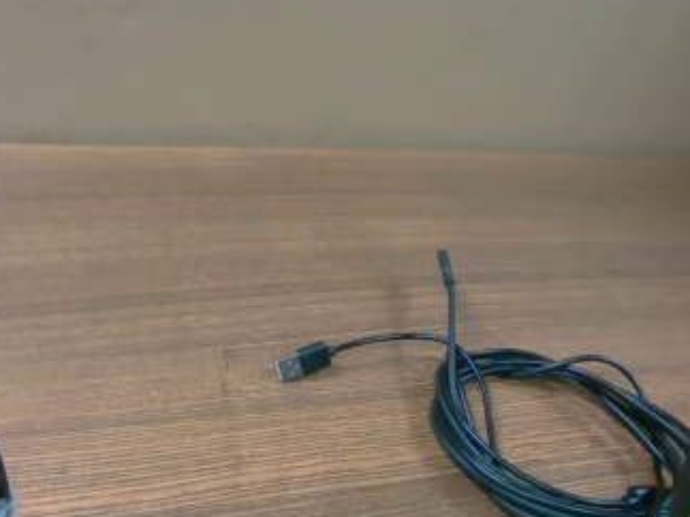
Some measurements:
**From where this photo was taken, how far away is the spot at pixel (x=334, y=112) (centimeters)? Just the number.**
64.6

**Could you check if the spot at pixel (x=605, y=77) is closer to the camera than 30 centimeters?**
no

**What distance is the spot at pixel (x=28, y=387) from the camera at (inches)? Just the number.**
13.5

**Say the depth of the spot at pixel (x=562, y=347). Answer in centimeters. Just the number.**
43.1

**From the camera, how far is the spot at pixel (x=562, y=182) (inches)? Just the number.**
25.8

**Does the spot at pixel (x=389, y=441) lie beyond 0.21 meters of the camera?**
yes

